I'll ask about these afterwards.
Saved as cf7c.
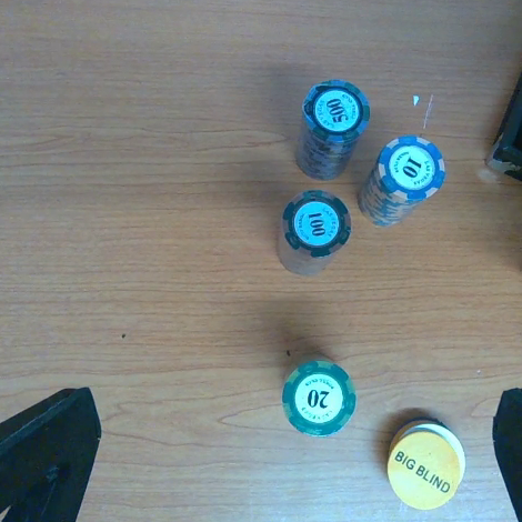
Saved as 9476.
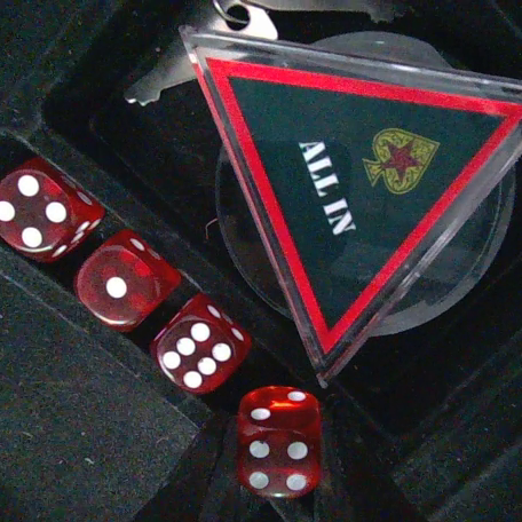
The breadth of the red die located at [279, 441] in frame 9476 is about 15 millimetres.
